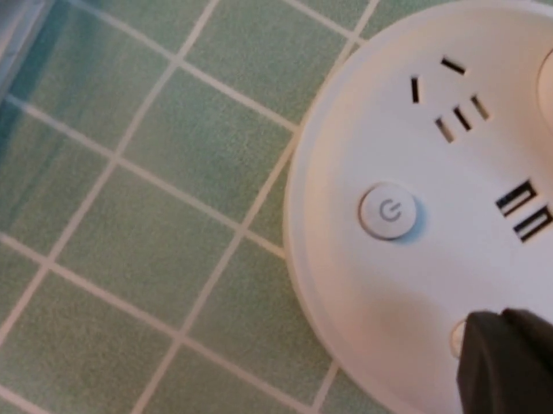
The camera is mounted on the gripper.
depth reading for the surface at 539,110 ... 0.147 m
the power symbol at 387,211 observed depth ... 0.139 m
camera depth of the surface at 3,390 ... 0.162 m
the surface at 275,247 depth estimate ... 0.170 m
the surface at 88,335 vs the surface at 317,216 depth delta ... 0.022 m
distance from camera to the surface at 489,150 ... 0.145 m
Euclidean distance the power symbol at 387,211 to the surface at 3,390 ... 0.126 m
